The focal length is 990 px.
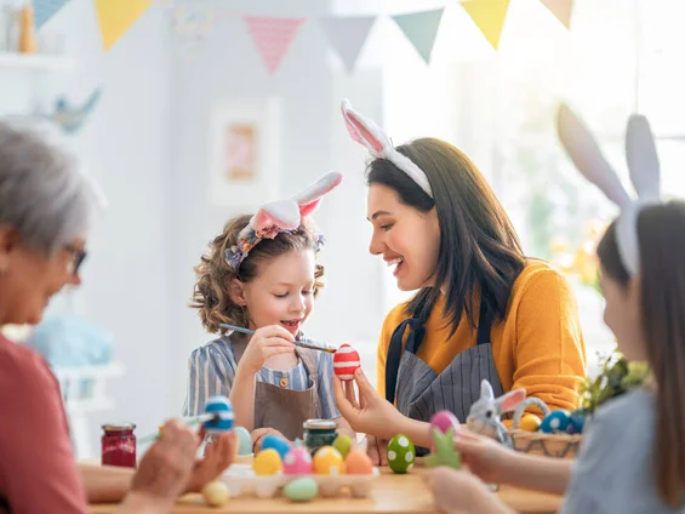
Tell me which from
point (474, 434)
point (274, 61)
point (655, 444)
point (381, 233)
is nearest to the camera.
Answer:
point (655, 444)

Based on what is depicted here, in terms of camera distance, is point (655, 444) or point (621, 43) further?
point (621, 43)

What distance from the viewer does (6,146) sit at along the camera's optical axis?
1.24 metres

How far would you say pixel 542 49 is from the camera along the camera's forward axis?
4472 millimetres

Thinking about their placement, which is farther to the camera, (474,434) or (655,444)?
(474,434)

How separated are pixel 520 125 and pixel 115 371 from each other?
2131mm

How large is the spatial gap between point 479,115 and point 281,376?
2.57 metres

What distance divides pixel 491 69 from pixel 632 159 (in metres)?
3.27

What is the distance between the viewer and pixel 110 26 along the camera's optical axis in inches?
115

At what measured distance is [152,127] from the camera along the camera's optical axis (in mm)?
4665

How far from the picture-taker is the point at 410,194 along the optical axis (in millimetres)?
2212

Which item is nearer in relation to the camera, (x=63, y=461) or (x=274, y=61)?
(x=63, y=461)

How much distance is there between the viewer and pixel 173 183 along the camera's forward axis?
469 centimetres

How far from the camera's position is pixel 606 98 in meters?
4.41

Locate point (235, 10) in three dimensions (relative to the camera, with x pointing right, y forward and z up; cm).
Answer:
(-49, 452, 113)

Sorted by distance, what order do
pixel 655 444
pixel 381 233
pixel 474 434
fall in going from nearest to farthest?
pixel 655 444, pixel 474 434, pixel 381 233

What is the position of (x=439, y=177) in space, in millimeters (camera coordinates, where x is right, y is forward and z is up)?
(216, 2207, 177)

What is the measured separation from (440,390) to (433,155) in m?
0.54

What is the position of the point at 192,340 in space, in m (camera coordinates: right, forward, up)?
(-0.71, 4.65, -0.39)

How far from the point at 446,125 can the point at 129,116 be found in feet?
4.86

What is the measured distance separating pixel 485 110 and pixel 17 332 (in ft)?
7.49

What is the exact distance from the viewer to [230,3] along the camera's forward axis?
4.54 meters

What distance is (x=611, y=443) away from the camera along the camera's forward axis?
3.93 ft
